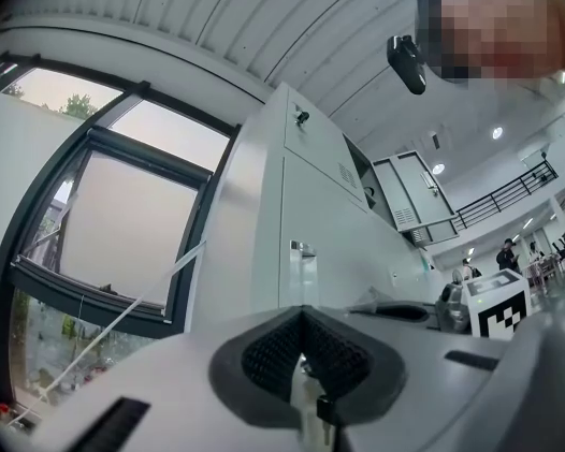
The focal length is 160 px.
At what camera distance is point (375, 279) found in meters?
0.270

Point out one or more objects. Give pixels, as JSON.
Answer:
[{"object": "dark-framed window", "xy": [95, 235]}]

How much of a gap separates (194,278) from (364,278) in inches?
23.58

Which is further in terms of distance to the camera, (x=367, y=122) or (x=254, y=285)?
(x=367, y=122)

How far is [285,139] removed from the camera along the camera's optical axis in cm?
28.7

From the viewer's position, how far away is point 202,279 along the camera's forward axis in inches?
15.21

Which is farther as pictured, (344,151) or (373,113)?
(373,113)

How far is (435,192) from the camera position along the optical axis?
510 millimetres

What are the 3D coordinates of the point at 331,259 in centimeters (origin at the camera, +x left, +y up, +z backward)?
(-6.8, -4.7, -21.7)

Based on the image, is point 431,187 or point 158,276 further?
point 158,276

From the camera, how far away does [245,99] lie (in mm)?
1208

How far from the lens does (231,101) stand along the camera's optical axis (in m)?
1.208

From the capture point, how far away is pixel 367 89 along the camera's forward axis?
119.9 cm

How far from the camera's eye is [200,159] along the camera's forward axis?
3.618ft

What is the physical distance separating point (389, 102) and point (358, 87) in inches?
15.47

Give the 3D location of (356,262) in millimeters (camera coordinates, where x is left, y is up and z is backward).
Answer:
(-124, -62, -252)

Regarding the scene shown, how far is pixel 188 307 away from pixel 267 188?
2.145ft

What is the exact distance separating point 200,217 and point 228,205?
0.549 metres
